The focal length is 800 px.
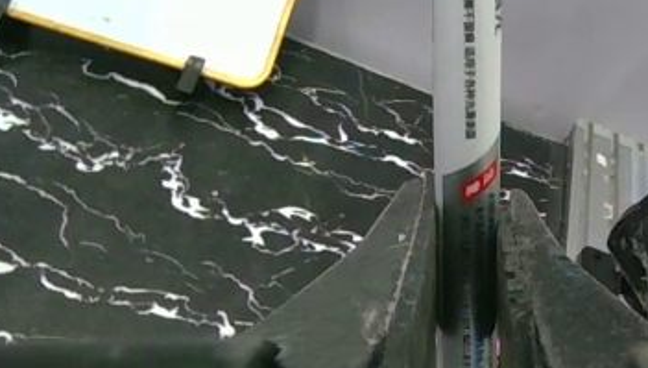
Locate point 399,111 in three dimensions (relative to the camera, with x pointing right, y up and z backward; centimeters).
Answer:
(7.0, 6.6, -72.7)

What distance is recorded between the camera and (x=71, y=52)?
666 mm

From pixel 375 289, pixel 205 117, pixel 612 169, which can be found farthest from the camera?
pixel 612 169

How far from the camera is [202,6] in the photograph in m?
0.661

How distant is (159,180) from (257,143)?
88 mm

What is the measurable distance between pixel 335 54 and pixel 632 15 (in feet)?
0.982

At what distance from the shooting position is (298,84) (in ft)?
2.346

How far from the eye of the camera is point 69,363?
0.037m

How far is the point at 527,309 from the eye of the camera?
88 mm

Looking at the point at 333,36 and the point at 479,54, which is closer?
the point at 479,54

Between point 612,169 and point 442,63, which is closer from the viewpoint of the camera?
point 442,63

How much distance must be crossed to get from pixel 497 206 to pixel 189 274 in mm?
430

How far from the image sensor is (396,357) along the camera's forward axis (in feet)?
0.260

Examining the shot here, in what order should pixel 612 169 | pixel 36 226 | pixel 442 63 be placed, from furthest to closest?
1. pixel 612 169
2. pixel 36 226
3. pixel 442 63

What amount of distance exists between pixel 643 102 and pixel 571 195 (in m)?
0.140

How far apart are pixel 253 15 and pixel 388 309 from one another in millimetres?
598

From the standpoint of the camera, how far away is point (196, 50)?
0.654m

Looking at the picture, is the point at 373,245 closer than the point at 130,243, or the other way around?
the point at 373,245

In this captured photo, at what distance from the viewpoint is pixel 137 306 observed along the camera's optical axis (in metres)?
0.514

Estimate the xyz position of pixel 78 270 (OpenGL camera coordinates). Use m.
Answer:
(-0.144, -0.051, -0.523)

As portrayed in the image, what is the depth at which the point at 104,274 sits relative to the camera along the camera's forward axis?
1.723 ft

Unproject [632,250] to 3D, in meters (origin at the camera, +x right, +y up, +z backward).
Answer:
(0.196, -0.044, -0.490)

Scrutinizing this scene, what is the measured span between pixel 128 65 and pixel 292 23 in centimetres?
19.7
